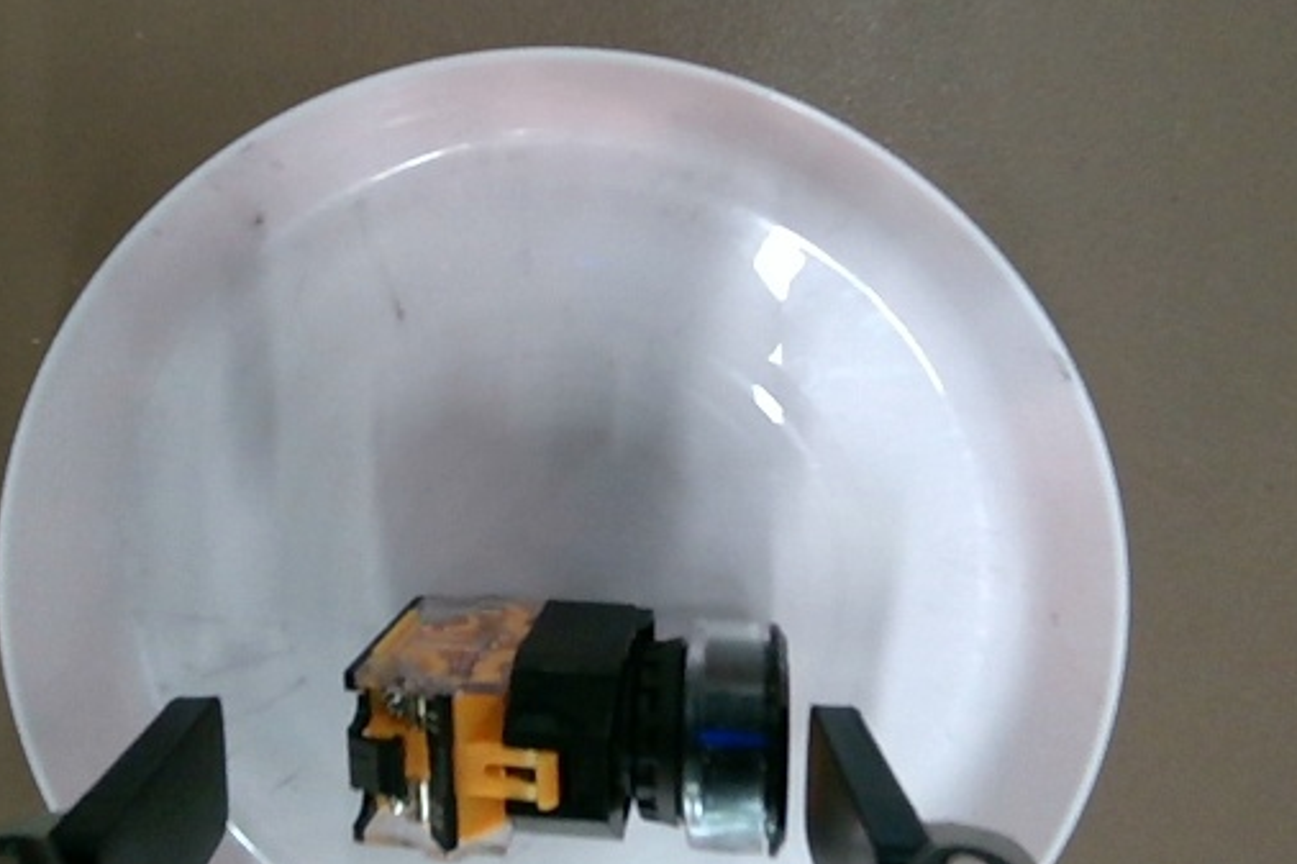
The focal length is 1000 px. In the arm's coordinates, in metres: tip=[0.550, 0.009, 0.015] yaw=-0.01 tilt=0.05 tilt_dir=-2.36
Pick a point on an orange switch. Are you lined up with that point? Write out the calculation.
Orange switch: pixel (562, 749)
Going straight down, the gripper lands at: (525, 729)
Offset right in the image: about 0.008 m
Offset up in the image: about 0.006 m (measured parallel to the ground, though from here the point appears below the landing spot)
Image right, in the arm's axes = (cos(yaw), sin(yaw)) = (cos(-0.01), sin(-0.01)) = (1.000, -0.010)
Image up, in the arm's axes = (-sin(yaw), cos(yaw)) = (0.010, 1.000)
Move = offset right * image right + offset up * image up = 0.008 * (1.000, -0.010) + 0.006 * (0.010, 1.000) = (0.008, 0.006) m
New position = tip + move = (0.550, 0.009) + (0.008, 0.006) = (0.558, 0.015) m
Length of the move = sqrt(0.008^2 + 0.006^2) = 0.010 m
Lined up (within 0.02 m)? 0.010 < 0.02, so yes
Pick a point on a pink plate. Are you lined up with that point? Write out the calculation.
Pink plate: pixel (534, 339)
Going straight down, the gripper lands at: (525, 729)
Offset right in the image: about 0.002 m
Offset up in the image: about 0.063 m
Image right, in the arm's axes = (cos(yaw), sin(yaw)) = (cos(-0.01), sin(-0.01)) = (1.000, -0.010)
Image up, in the arm's axes = (-sin(yaw), cos(yaw)) = (0.010, 1.000)
Move = offset right * image right + offset up * image up = 0.002 * (1.000, -0.010) + 0.063 * (0.010, 1.000) = (0.003, 0.063) m
New position = tip + move = (0.550, 0.009) + (0.003, 0.063) = (0.553, 0.072) m
Length of the move = sqrt(0.003^2 + 0.063^2) = 0.063 m
Lined up (within 0.02 m)? 0.063 >= 0.02, so no
